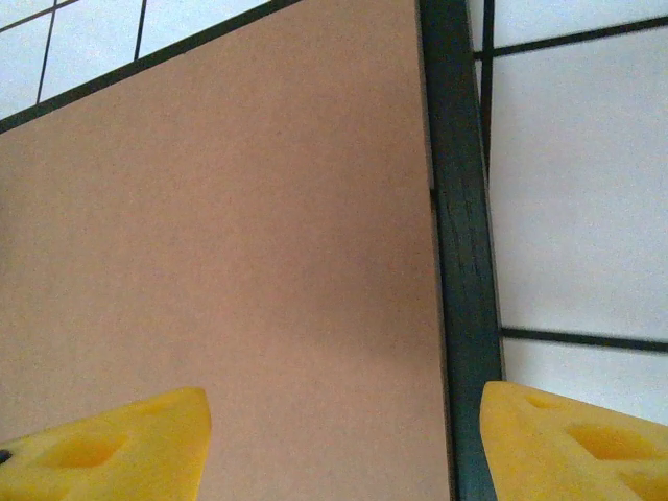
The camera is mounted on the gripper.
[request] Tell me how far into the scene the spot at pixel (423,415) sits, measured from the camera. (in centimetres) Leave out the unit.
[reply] 13.9
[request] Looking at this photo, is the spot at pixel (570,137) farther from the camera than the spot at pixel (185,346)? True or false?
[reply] False
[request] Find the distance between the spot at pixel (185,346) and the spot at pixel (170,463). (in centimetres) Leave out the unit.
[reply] 12.3
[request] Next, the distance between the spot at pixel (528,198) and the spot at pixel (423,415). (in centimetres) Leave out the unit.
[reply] 8.1
